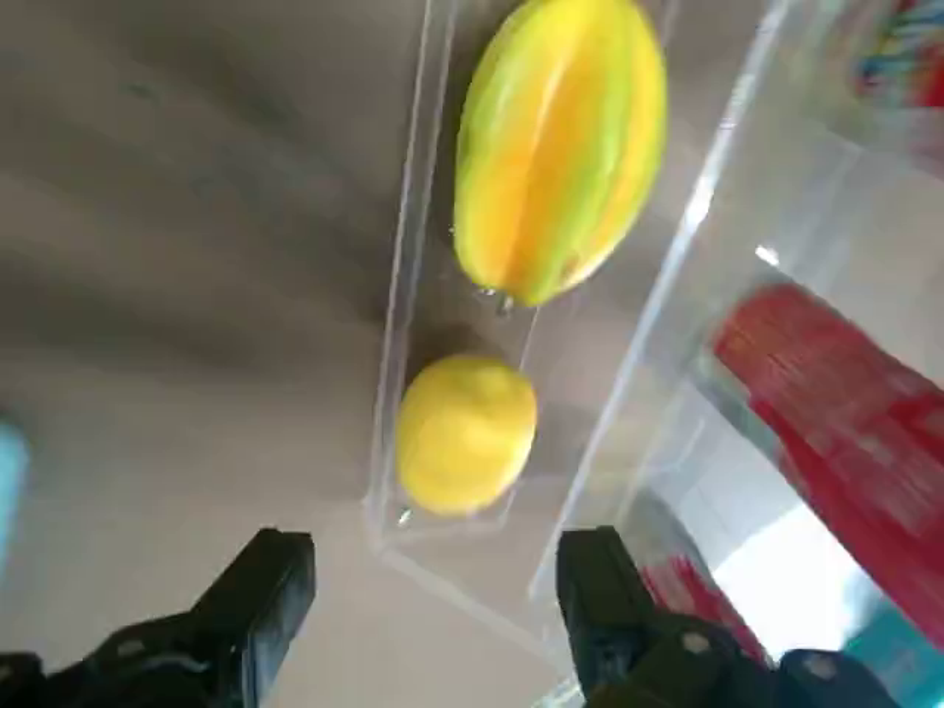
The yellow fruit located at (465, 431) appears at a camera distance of 25cm.
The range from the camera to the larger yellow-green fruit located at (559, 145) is 17cm.
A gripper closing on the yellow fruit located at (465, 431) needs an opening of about 6cm.
